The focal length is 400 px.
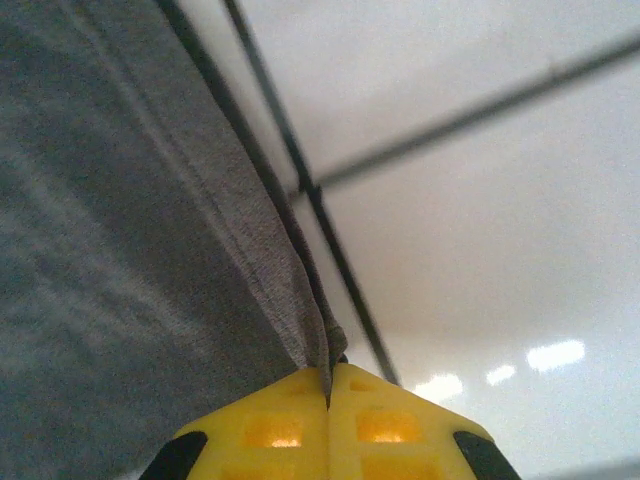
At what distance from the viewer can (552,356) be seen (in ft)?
0.330

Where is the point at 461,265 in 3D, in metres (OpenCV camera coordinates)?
(0.036, 0.005, 0.100)

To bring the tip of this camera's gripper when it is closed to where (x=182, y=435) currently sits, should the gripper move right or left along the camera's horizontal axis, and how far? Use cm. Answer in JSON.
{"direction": "left", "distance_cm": 2.4}

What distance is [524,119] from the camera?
91mm

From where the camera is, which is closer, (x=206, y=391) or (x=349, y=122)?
(x=349, y=122)

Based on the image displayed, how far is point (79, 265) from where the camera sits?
0.382ft

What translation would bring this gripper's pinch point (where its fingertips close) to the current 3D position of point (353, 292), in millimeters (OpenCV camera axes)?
(7, -21, 13)

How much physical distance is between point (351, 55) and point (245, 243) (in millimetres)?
54

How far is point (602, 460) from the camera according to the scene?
0.103 meters

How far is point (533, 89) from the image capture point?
0.090 metres

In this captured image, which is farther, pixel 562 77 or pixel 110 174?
pixel 110 174

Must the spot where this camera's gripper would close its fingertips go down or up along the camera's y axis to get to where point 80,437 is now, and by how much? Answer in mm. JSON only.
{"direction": "down", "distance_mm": 30}

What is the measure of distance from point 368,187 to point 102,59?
0.077 metres

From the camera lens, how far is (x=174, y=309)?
0.115 meters

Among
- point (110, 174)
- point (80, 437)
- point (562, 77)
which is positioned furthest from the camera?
point (80, 437)

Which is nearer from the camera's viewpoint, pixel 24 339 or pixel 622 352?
pixel 622 352

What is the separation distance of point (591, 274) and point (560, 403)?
0.116 feet

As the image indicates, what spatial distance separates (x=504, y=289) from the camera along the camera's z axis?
0.100 m

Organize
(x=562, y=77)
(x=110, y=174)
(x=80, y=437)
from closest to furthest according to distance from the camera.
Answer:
(x=562, y=77)
(x=110, y=174)
(x=80, y=437)

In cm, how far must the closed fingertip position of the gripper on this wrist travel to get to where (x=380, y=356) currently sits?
2.2

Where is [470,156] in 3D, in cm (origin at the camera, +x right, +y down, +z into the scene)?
(3.6, -2.1, 9.5)

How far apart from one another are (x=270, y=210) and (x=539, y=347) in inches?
3.07

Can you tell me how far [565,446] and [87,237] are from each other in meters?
0.145

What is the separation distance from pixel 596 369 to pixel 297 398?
78 millimetres

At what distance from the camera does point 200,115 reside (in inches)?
4.04

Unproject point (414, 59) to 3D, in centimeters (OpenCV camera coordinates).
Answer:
(2.2, -4.4, 9.3)

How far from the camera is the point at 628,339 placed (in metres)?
0.097
